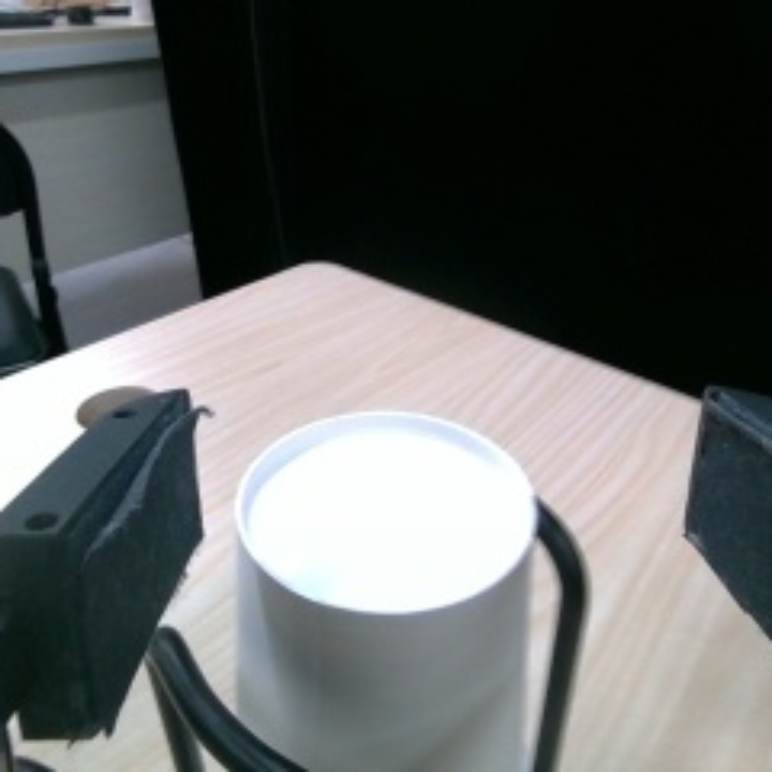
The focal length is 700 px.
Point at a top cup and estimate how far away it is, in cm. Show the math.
Location: (387, 532)
Endpoints: (239, 591), (529, 591)
Apparent span = 529 − 239 = 290 px
Actual span ≈ 5.6 cm
Distance from the camera = focal length × actual span ÷ apparent span = 700 × 5.6 ÷ 290 = 13.5 cm
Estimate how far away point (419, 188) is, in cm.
132.3
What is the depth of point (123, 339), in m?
0.493
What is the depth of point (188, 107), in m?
1.314
